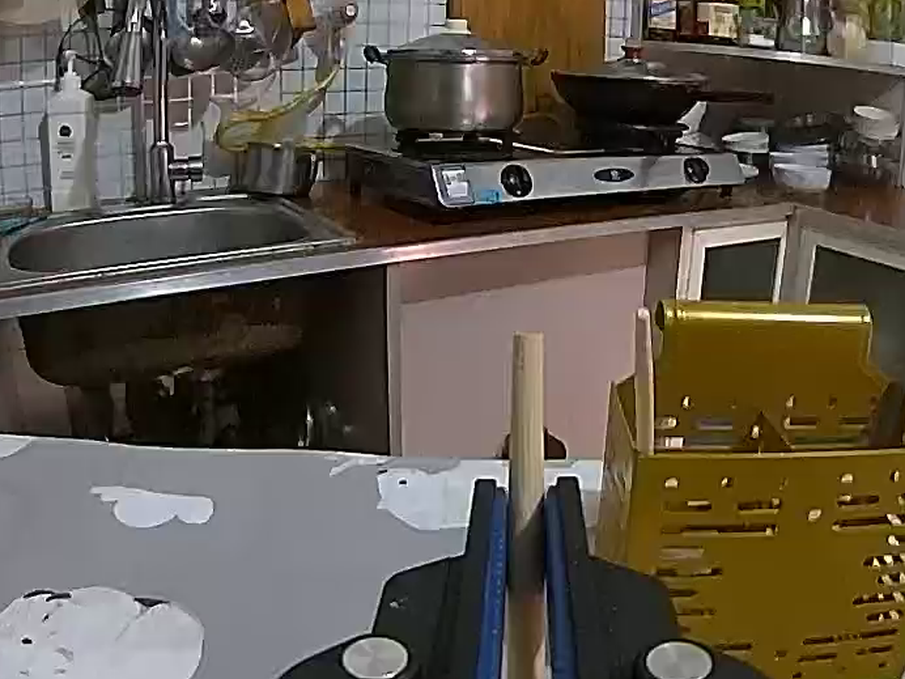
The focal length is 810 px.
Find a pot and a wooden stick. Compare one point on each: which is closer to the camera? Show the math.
Pot: pixel (440, 89), depth ≈ 132.3 cm
Wooden stick: pixel (526, 378), depth ≈ 14.4 cm
Comparison: 14.4 < 132.3
Closer to the camera: wooden stick
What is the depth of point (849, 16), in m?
1.827
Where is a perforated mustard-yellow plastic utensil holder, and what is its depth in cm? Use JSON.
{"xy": [795, 544], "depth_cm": 31.1}
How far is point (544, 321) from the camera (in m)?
1.377
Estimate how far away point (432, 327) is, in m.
1.220
